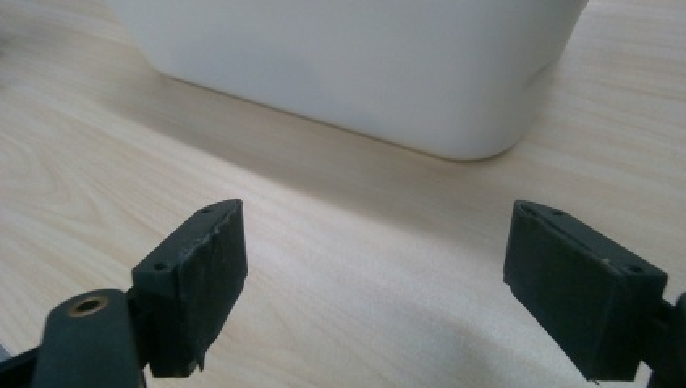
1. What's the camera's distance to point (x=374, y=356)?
Roughly 0.131 m from the viewpoint.
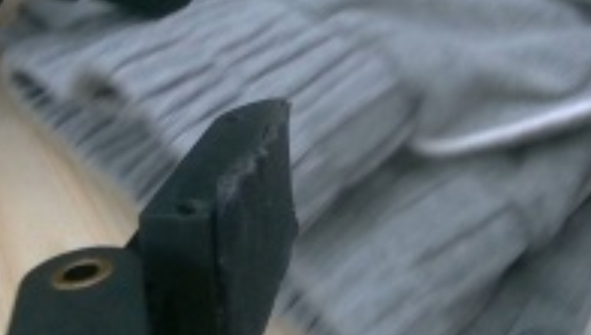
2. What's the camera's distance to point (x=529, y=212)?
Roughly 0.135 m from the viewpoint.
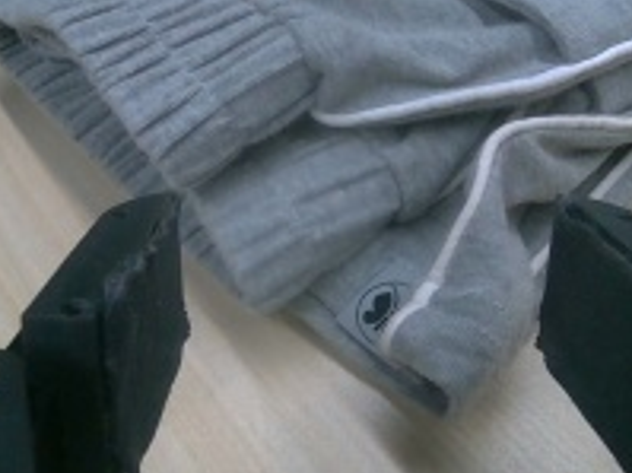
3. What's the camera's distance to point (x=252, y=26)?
Roughly 0.155 m from the viewpoint.
